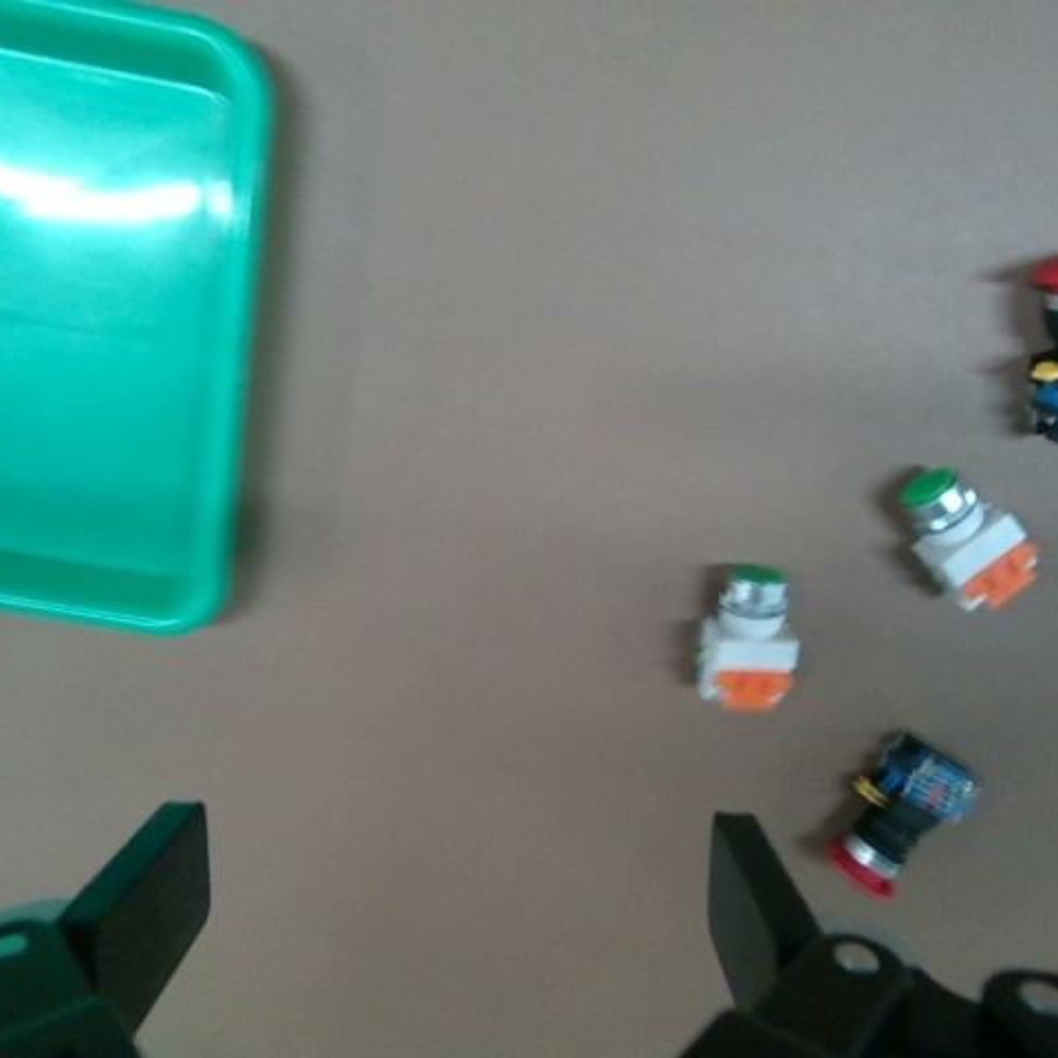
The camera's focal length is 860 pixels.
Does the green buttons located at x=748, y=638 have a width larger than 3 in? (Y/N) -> N
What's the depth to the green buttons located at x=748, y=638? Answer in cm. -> It's 38.6 cm away.
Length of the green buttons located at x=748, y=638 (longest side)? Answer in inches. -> Looks like 2.6 in.
